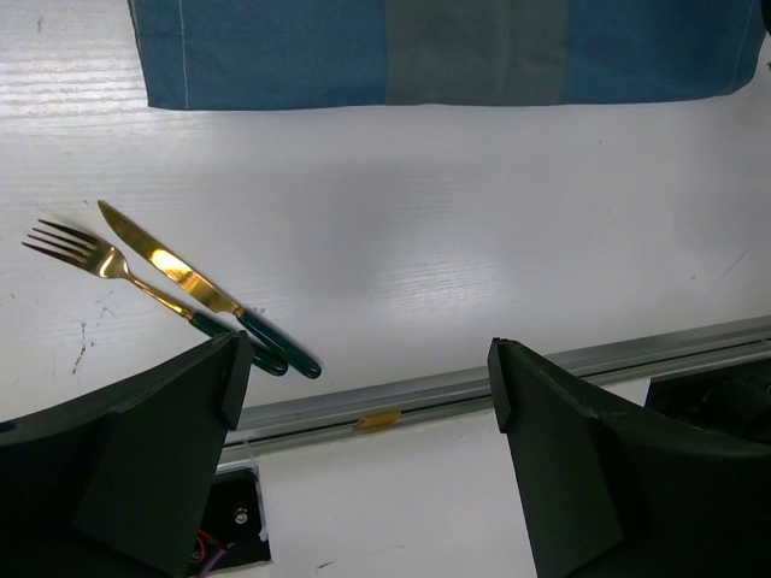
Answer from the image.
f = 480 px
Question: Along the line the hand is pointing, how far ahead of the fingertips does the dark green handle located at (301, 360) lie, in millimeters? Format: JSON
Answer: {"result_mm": 112}

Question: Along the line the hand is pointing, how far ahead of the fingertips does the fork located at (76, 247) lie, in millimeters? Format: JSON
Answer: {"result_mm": 129}

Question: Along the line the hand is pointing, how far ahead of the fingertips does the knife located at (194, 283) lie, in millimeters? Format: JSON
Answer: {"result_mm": 133}

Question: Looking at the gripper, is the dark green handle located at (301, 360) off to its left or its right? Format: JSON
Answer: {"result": "left"}

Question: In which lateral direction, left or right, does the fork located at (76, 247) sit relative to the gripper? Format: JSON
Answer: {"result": "left"}

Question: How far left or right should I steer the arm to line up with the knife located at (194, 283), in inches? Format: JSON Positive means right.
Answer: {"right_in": -5.1}

